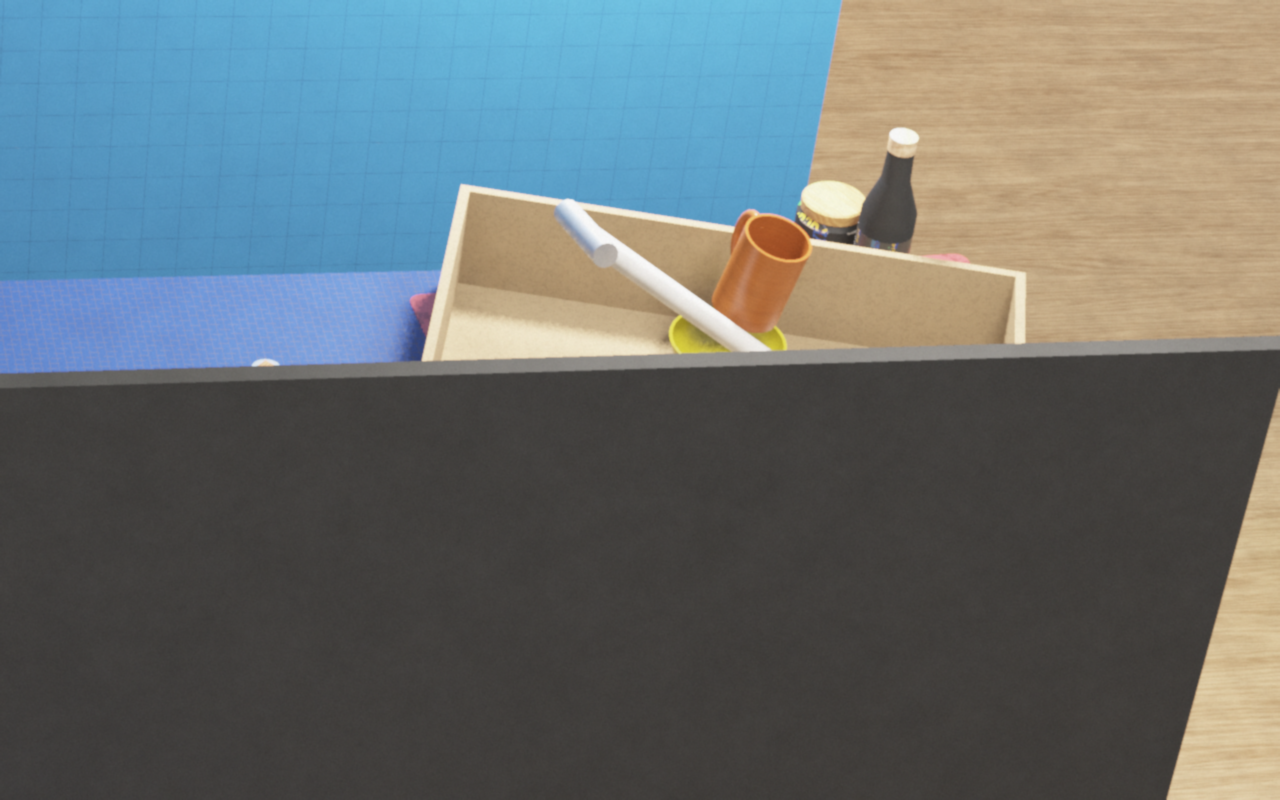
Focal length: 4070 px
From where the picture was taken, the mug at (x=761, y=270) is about 4.13 m away.
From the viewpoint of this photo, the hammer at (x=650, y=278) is 4.09 m away.
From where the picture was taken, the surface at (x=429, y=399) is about 3.33 m away.
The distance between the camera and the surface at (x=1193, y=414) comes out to 3.54 m.
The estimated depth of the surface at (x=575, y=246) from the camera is 4.29 m.
